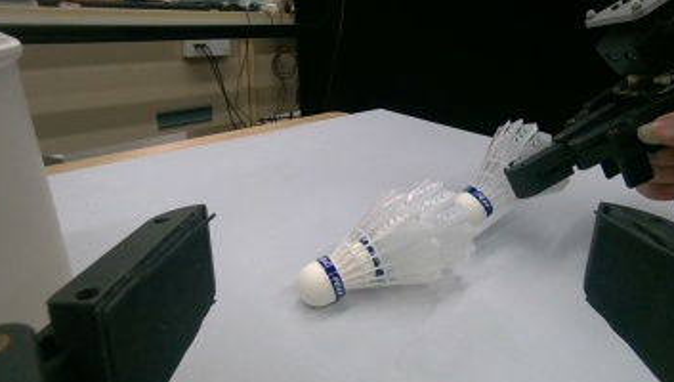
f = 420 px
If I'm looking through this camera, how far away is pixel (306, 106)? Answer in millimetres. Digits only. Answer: 1604
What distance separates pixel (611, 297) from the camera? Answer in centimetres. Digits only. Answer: 8.7
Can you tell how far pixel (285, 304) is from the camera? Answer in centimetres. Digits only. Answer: 24.2
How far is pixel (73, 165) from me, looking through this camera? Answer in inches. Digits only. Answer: 18.0
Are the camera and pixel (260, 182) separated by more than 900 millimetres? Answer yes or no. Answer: no
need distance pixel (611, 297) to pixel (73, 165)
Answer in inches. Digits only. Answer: 20.0
